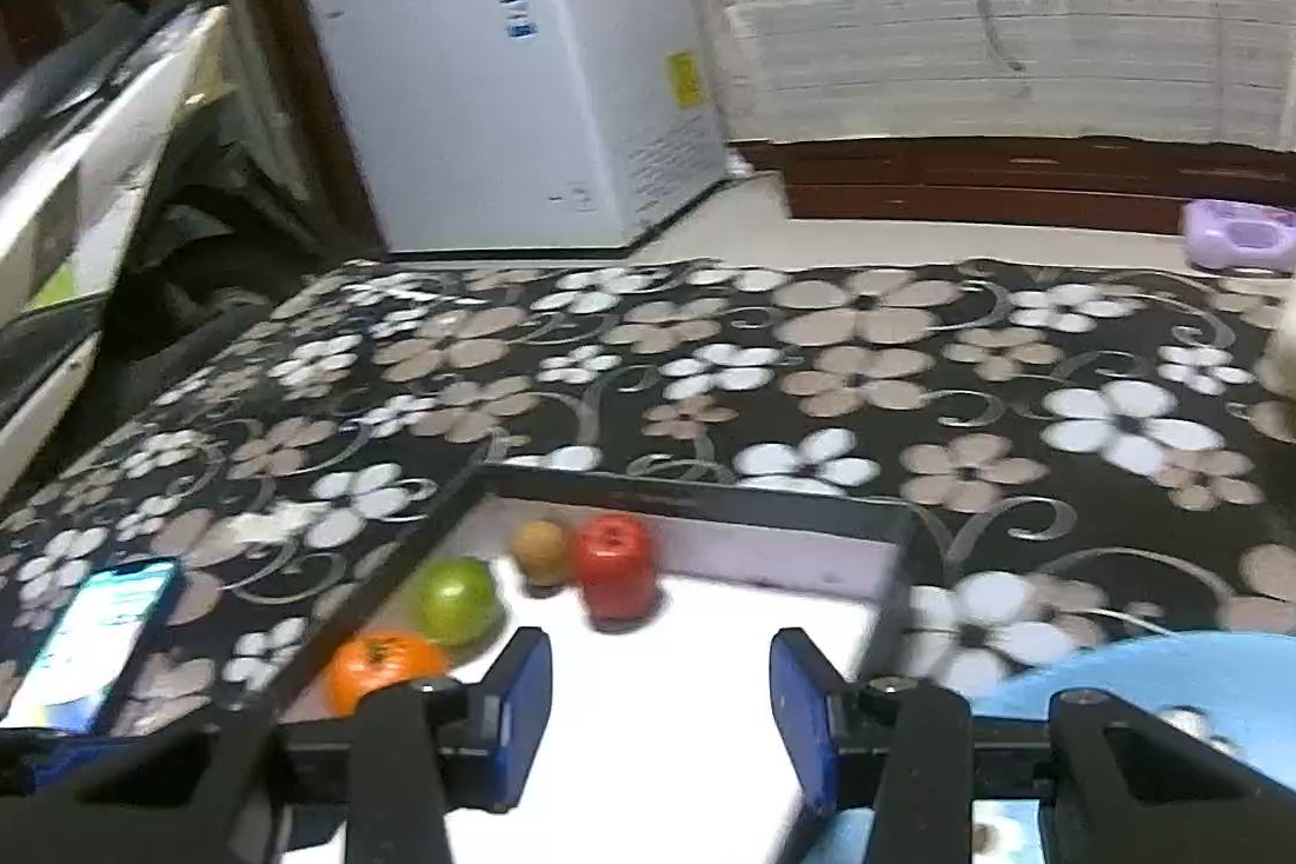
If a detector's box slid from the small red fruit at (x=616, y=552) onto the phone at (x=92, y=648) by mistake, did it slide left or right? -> left
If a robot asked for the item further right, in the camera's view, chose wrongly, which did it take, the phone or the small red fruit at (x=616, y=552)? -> the phone
